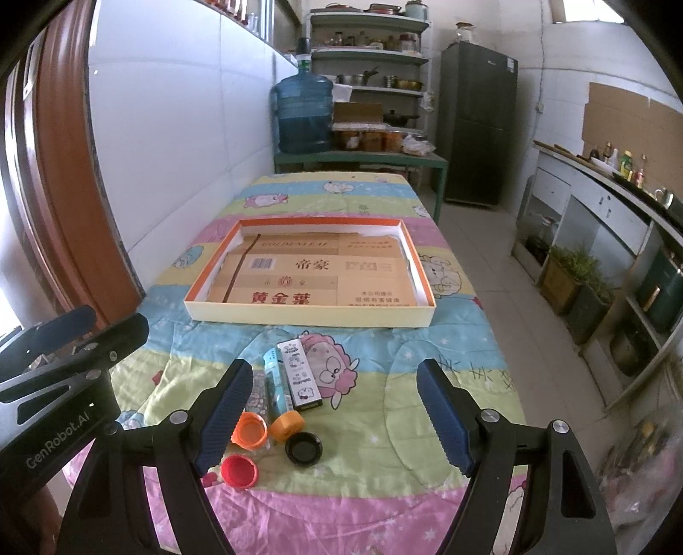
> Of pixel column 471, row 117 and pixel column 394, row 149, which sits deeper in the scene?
pixel column 471, row 117
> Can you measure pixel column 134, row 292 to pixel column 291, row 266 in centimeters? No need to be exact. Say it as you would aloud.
twenty-six centimetres
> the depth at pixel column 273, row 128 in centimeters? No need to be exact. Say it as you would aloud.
one hundred one centimetres
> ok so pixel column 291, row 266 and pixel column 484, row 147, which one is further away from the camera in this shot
pixel column 484, row 147
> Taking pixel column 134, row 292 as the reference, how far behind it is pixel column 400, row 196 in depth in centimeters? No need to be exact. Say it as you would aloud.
thirty-three centimetres
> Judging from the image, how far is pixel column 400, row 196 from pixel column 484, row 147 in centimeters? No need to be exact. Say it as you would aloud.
one hundred seventy-eight centimetres
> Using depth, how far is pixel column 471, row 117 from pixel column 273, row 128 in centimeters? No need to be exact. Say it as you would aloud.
one hundred fifty-eight centimetres
